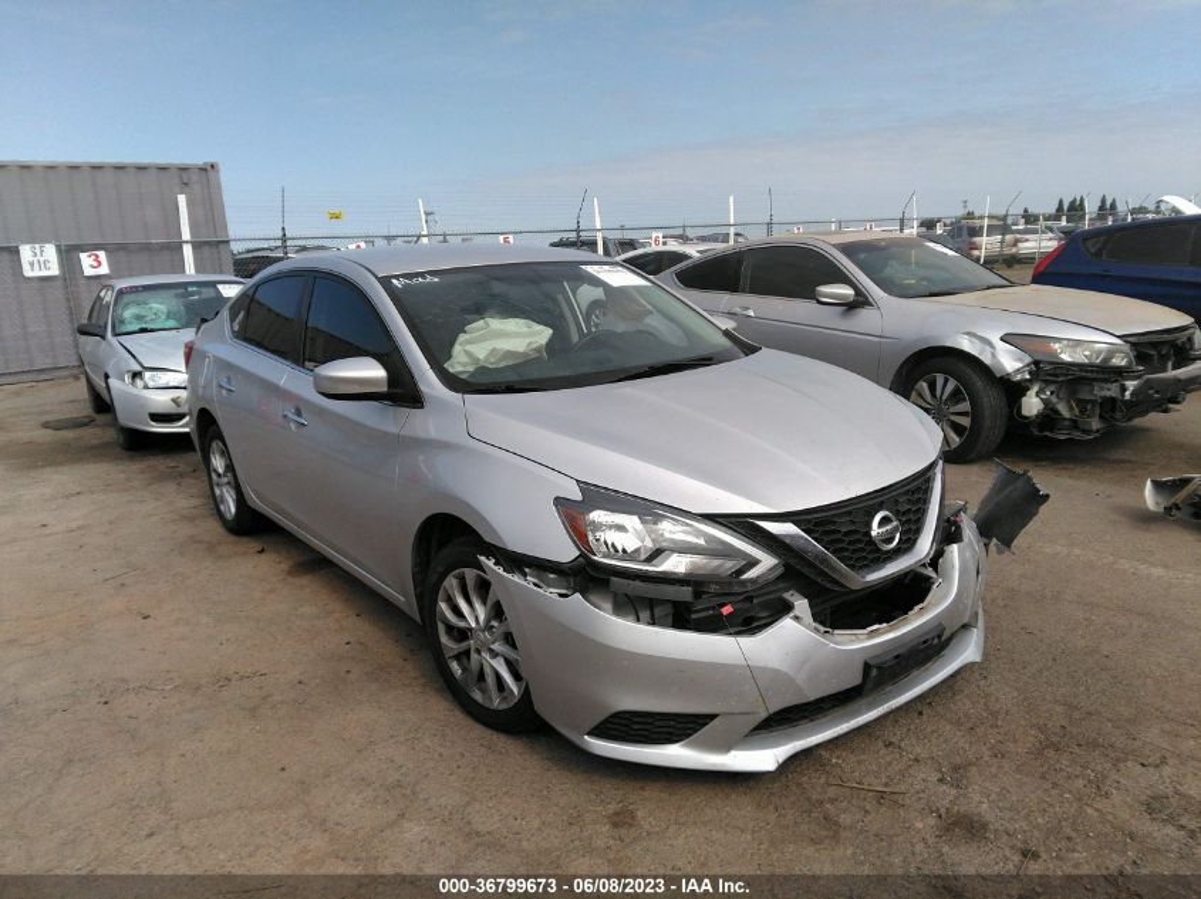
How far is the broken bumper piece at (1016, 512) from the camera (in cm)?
350.0
